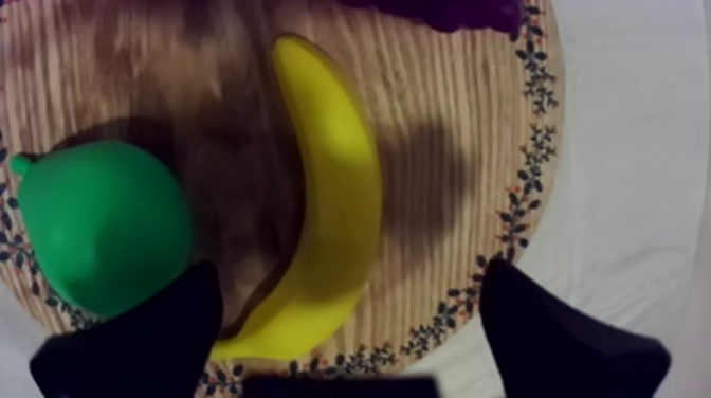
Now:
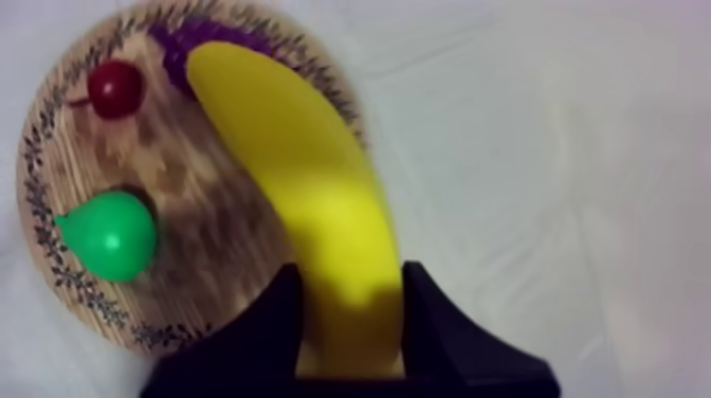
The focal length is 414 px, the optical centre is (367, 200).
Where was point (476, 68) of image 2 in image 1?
[682, 81]
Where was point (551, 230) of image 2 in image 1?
[665, 294]
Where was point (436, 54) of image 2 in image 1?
[654, 46]
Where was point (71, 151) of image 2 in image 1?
[51, 29]
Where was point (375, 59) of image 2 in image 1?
[594, 22]
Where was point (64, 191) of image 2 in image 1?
[25, 100]
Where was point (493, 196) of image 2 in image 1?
[640, 247]
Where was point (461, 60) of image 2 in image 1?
[673, 65]
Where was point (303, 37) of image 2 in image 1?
out of view
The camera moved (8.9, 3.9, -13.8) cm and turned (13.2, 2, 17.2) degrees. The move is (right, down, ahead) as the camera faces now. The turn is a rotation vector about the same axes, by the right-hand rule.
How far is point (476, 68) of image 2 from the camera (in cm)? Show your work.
In image 1: (682, 81)
Lens distortion: too large to triangulate
Estimated depth ≈ 40.6 cm
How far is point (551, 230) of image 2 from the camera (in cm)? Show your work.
In image 1: (665, 294)
Lens distortion: too large to triangulate
Estimated depth ≈ 44.4 cm
